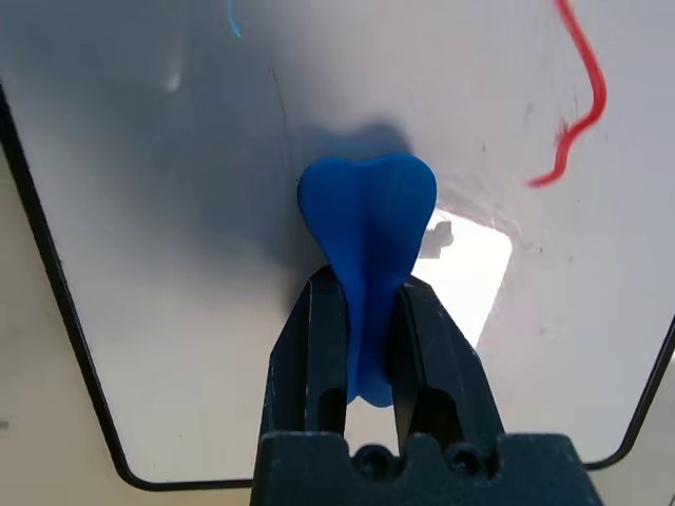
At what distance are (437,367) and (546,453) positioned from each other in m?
0.025

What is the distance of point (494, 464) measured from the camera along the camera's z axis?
62mm

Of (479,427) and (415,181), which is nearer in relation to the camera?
(479,427)

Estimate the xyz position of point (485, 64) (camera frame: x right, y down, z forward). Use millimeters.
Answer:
(40, -49, 108)

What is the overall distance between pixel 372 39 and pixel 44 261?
0.366 ft

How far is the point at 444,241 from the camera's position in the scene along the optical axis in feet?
0.431

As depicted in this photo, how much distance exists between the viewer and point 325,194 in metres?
0.104

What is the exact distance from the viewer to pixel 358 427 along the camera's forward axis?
0.513 feet

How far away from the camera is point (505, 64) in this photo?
0.355 ft

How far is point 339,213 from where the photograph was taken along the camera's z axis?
0.106 metres

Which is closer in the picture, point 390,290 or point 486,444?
point 486,444

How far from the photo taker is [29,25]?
0.098 meters

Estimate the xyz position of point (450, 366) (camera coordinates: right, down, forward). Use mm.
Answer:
(24, 23, 84)

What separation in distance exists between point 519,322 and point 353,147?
86mm

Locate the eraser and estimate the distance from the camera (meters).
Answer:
(369, 227), 0.107 meters

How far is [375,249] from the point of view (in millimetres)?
108

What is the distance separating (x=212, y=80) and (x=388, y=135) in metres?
0.048

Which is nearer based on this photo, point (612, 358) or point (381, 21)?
point (381, 21)
